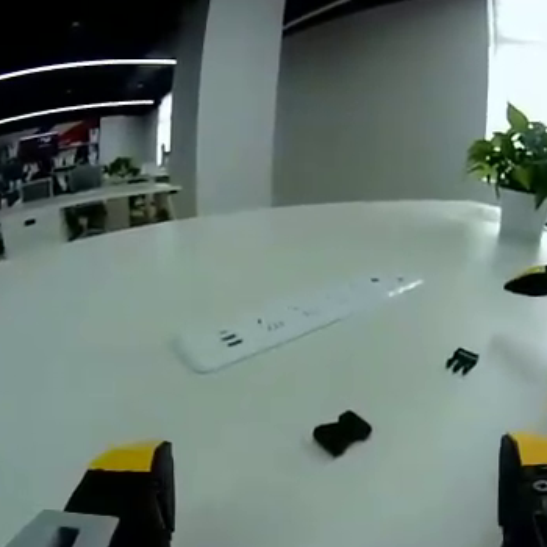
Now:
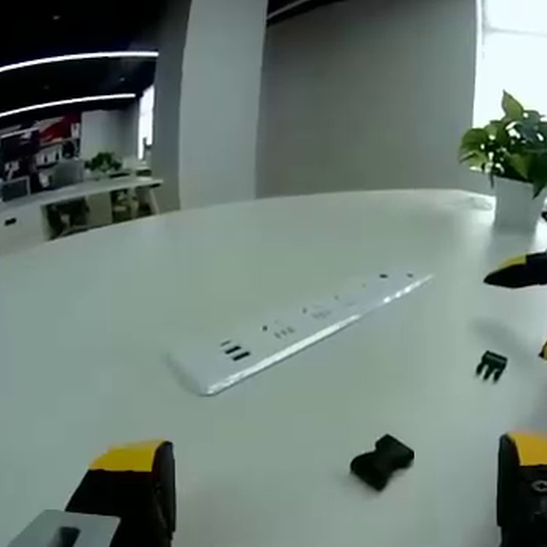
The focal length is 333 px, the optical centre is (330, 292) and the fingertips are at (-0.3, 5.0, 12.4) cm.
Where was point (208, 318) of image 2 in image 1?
[211, 311]
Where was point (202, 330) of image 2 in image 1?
[204, 320]
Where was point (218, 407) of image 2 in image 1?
[214, 385]
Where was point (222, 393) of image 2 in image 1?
[219, 371]
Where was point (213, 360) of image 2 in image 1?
[211, 344]
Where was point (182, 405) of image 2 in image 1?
[181, 385]
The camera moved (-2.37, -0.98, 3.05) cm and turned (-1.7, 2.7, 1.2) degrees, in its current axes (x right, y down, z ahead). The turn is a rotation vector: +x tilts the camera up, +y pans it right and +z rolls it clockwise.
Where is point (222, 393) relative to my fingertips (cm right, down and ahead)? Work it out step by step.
In image 1: (219, 371)
Lens distortion: small
Corrected for the turn = (219, 371) rotated by (1.7, -2.7, -1.2) degrees = (204, 364)
Disparity in y = 364 − 393 = -29 px
Pixels from centre = 364 − 292 = 72 px
Depth = (focal length × move down − pixels from centre × move ahead) ÷ disparity = (333 × (-0.98) − 72 × 3.05) ÷ (-29) = (-326.34 − 219.6) ÷ (-29) = -545.94 ÷ (-29) = 18.8 cm
Right of the camera ≈ -6.5 cm
Down from the camera ≈ 6.1 cm
From the fingertips = (right, down, depth) − fingertips = (-6.5, 6.1, 18.8) − (-0.3, 5.0, 12.4) = (-6.2, 1.1, 6.4) cm
Between the fingers? no
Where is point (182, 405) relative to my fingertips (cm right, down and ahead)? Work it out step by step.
In image 1: (181, 385)
Lens distortion: too large to triangulate
Estimated depth ≈ 17.3 cm
Right of the camera ≈ -8.7 cm
Down from the camera ≈ 6.6 cm
From the fingertips = (right, down, depth) − fingertips = (-8.7, 6.6, 17.3) − (-0.3, 5.0, 12.4) = (-8.4, 1.6, 4.9) cm
Between the fingers? no
